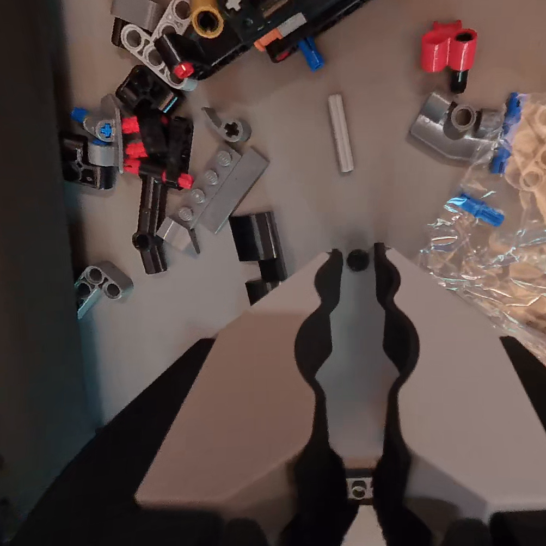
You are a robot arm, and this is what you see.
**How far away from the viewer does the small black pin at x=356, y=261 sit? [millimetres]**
153

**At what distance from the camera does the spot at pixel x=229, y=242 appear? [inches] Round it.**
7

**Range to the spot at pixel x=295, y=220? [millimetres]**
157

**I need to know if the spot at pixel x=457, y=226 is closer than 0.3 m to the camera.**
Yes

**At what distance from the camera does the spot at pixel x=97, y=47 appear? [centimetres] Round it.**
16

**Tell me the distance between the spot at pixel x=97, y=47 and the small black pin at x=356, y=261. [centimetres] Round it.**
11

